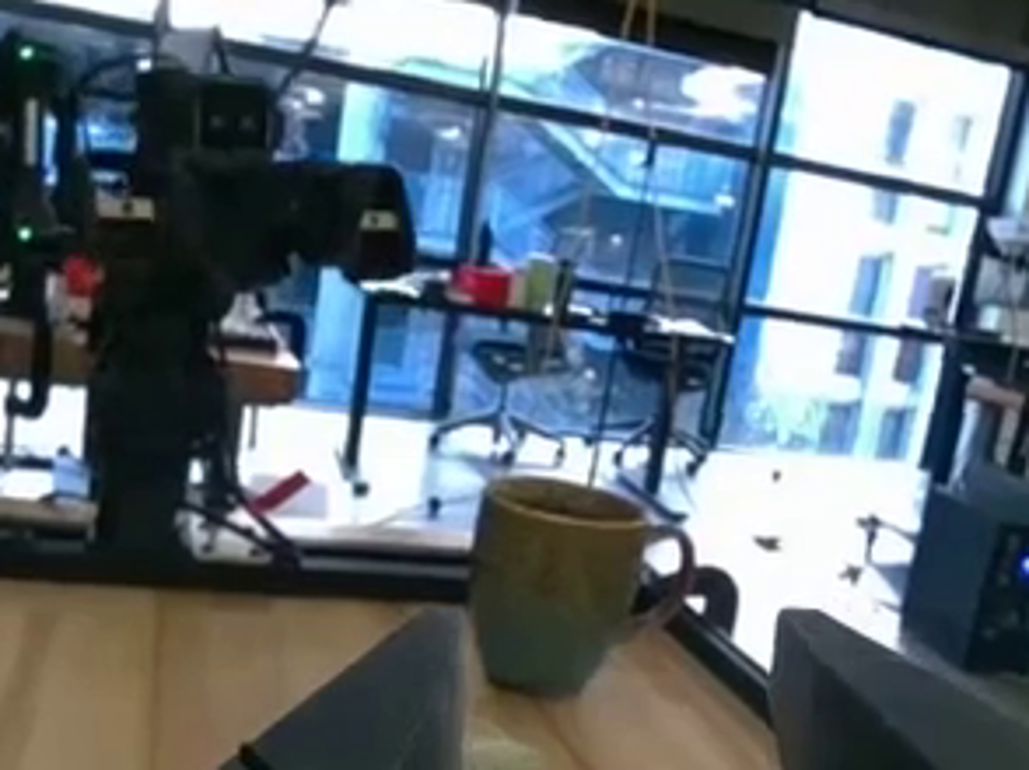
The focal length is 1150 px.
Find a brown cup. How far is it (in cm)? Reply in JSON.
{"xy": [561, 537], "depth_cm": 63.0}
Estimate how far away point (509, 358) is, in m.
4.654
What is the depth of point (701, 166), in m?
4.973
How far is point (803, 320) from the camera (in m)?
5.117
